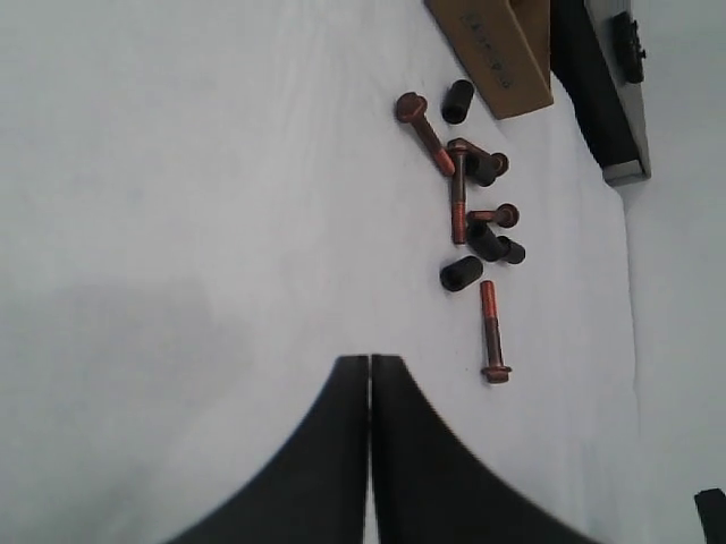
1. Could you work out the distance between the spot at pixel (225, 129) and the spot at pixel (604, 520)? (in centimeters) Leave out the unit.
57.0
2. the depth at the spot at pixel (225, 129)? (in centimeters) Leave out the unit.
22.1
3. Could you work out the distance between the spot at pixel (280, 194) and the spot at pixel (186, 74)? (in centimeters) Leave out the unit.
6.1
